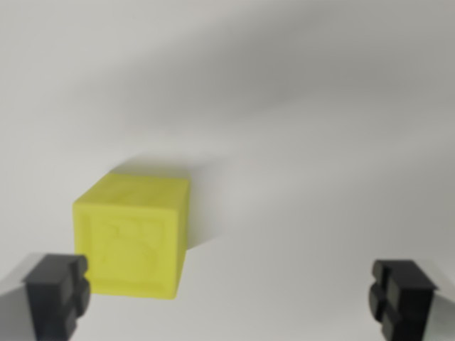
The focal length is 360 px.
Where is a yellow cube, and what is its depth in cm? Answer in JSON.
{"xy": [135, 238], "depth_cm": 19.2}
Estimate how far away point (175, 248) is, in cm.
19.2
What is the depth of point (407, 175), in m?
0.23
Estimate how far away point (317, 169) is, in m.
0.23
